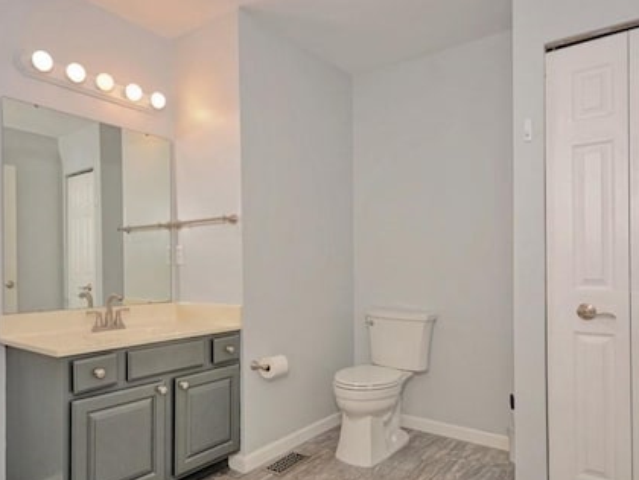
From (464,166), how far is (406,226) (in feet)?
1.72

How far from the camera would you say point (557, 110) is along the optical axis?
6.87 ft

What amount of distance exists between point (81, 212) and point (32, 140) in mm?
407

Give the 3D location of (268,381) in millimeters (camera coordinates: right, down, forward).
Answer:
(-296, 816, 2654)

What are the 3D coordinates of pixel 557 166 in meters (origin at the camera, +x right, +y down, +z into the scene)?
(1.01, -0.31, 2.08)

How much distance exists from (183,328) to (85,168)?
987 millimetres

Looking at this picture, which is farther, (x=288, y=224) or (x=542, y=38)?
(x=288, y=224)

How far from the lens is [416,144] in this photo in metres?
3.19

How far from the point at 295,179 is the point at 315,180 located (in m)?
0.20

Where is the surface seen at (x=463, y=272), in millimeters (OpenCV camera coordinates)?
(894, 206, 2978)

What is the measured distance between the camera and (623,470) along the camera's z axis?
1.89 metres

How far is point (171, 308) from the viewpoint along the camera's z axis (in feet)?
9.15

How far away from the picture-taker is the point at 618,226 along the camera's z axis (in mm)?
1945

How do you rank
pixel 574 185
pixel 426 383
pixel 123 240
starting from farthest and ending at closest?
pixel 426 383 → pixel 123 240 → pixel 574 185

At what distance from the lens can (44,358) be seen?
183 cm

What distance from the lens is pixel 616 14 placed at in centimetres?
198

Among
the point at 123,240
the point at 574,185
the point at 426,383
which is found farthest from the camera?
the point at 426,383

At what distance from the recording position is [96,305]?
2.45 m

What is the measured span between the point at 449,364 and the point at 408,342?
1.02 ft

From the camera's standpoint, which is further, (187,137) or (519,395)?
(187,137)

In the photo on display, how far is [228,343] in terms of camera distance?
2452mm

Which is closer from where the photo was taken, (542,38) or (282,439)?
(542,38)

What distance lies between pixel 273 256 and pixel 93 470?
1.39m
